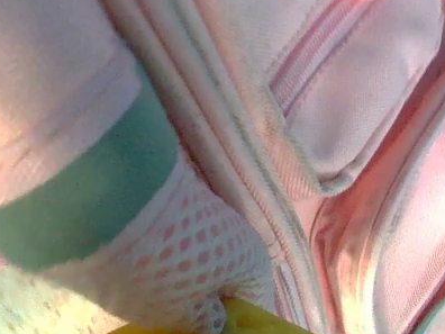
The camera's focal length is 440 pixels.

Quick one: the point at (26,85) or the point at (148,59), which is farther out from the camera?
the point at (148,59)
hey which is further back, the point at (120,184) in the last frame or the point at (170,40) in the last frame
the point at (170,40) in the last frame
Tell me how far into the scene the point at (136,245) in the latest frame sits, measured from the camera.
6.7 cm
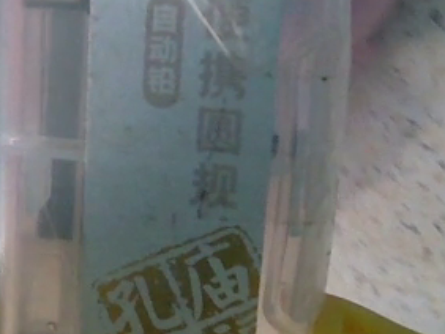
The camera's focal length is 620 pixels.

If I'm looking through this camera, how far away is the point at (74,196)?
8.2 cm
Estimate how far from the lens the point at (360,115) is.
21.4 cm
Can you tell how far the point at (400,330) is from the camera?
8.5 cm
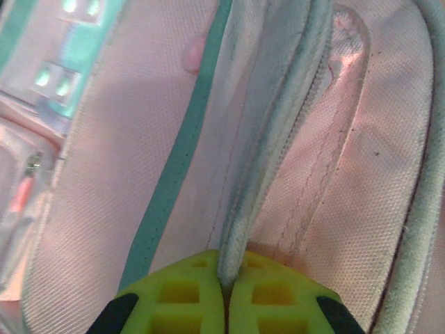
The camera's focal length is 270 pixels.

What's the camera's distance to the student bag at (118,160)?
13.6 cm
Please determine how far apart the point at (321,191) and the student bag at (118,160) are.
9.7 cm
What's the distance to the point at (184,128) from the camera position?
12.3 cm
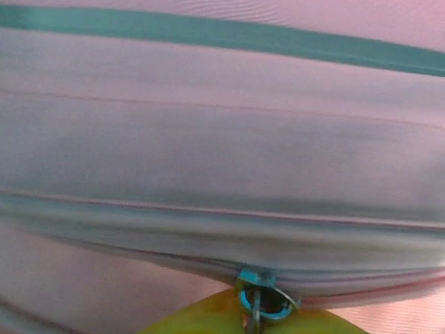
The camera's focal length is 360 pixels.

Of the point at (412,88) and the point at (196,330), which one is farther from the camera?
the point at (412,88)
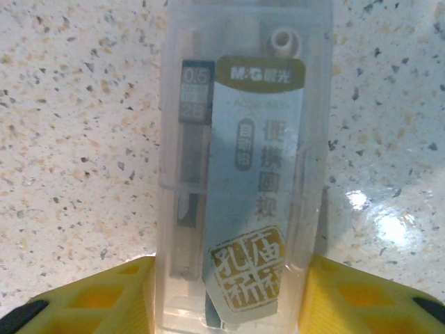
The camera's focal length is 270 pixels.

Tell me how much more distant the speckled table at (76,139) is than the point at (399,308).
3.9 cm
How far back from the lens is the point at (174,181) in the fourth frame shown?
8.2 cm
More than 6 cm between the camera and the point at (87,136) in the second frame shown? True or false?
true
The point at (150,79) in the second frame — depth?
8.0 cm
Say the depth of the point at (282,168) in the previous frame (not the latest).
8.4 cm
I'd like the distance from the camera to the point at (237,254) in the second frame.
8.3 cm
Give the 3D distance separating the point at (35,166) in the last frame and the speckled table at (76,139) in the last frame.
2.1 cm
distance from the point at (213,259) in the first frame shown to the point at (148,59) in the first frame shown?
4.7 cm
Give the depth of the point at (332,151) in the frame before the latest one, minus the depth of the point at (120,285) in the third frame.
-3.6 cm
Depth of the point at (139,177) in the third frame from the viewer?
12.9 cm
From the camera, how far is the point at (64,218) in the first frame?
6.4 cm
